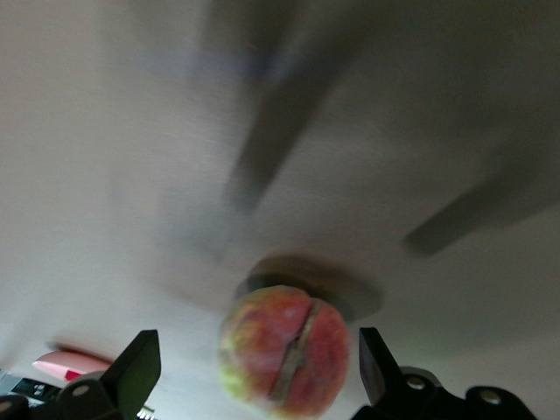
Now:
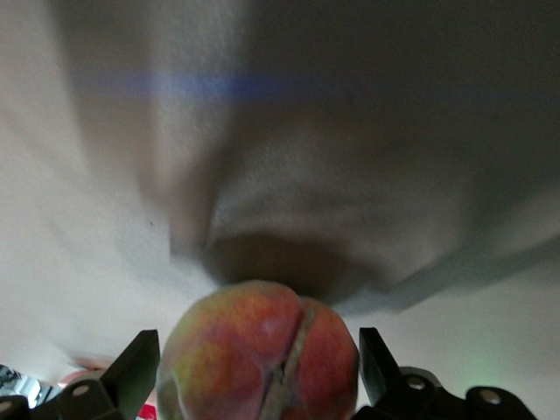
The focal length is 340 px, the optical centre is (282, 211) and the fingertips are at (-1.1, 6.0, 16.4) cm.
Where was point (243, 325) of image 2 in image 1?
[272, 311]
